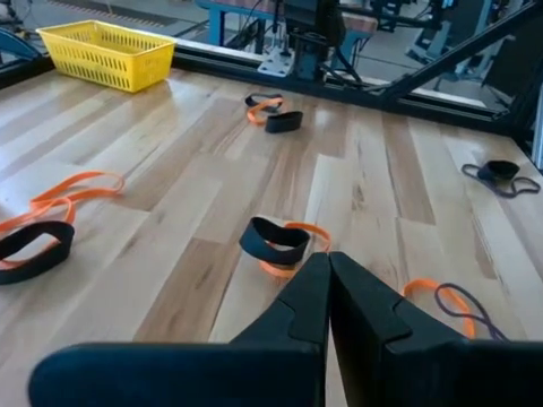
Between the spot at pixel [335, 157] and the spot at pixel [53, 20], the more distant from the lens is the spot at pixel [53, 20].
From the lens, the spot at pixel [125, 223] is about 31.1 centimeters away.
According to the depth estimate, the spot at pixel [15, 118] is 43.0 centimeters from the camera.
